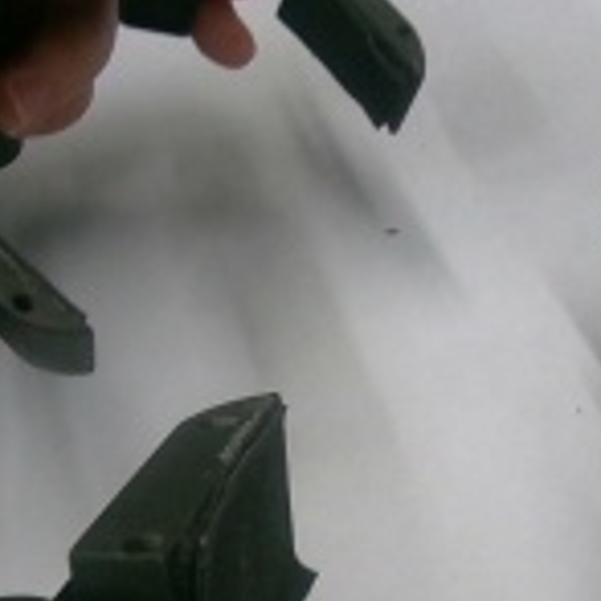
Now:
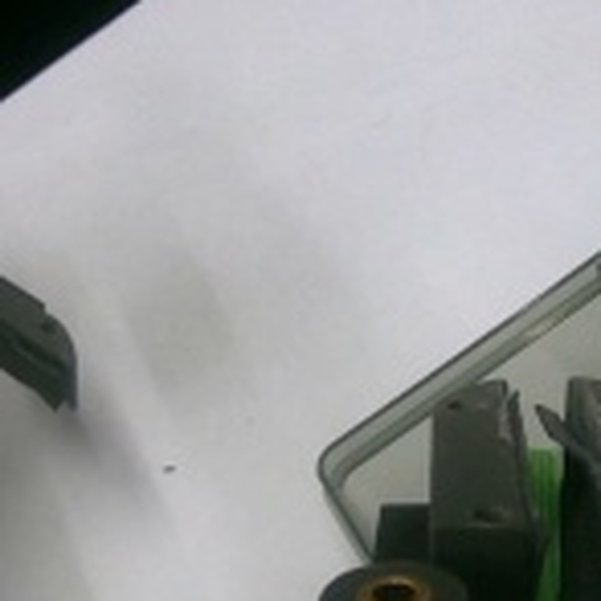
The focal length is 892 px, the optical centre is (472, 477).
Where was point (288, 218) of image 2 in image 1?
[527, 39]
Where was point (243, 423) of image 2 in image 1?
[472, 201]
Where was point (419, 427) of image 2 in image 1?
out of view
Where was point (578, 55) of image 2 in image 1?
out of view
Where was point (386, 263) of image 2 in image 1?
out of view
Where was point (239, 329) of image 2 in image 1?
[472, 125]
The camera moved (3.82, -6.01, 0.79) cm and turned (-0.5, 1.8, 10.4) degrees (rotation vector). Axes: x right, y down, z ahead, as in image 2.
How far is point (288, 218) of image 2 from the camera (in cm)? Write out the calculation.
Same point in image 1: (527, 39)
Lens distortion: small
With the camera's turn undone = (527, 39) rotated by (0.5, -1.8, -10.4) degrees = (418, 29)
Parallax in y = 29 - 218 = -189 px
Pixels from centre = 29 - 477 = -448 px
Depth = (focal length × move down - pixels from centre × move ahead) / parallax = (892 × (-6.01) - (-448) × 0.79) / (-189) = (-5360.92 - (-353.92)) / (-189) = -5007 / (-189) = 26.5 cm
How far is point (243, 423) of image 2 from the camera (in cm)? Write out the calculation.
Same point in image 1: (472, 201)
Lens distortion: small
With the camera's turn undone = (472, 201) rotated by (0.5, -1.8, -10.4) degrees = (393, 199)
Parallax in y = 199 - 423 = -224 px
Pixels from centre = 199 - 477 = -278 px
Depth = (focal length × move down - pixels from centre × move ahead) / parallax = (892 × (-6.01) - (-278) × 0.79) / (-224) = (-5360.92 - (-219.62)) / (-224) = -5141.3 / (-224) = 23.0 cm
